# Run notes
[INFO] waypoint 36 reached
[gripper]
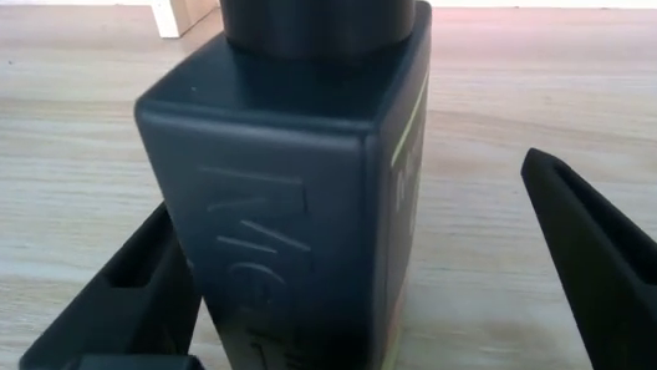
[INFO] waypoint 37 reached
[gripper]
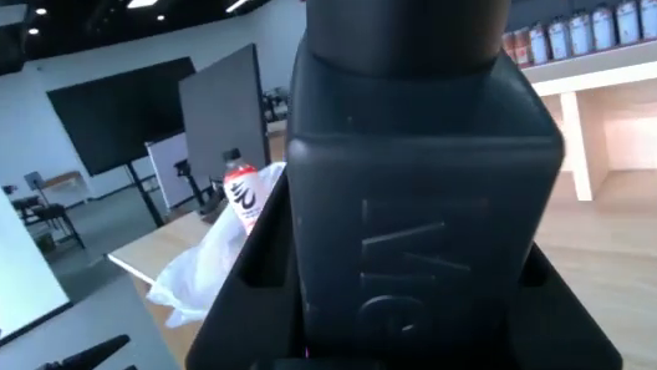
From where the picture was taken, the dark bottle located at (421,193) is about five centimetres away.
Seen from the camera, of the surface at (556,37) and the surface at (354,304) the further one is the surface at (556,37).
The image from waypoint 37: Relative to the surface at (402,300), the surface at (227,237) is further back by sixty-eight centimetres.
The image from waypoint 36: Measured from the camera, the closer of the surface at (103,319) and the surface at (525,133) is the surface at (103,319).
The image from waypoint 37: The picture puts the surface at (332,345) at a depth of eight centimetres.
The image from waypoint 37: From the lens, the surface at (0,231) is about three hundred two centimetres away.
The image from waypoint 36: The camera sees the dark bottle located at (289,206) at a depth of six centimetres.
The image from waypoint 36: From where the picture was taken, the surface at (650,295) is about seven centimetres away.
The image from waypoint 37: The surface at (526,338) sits seven centimetres from the camera.
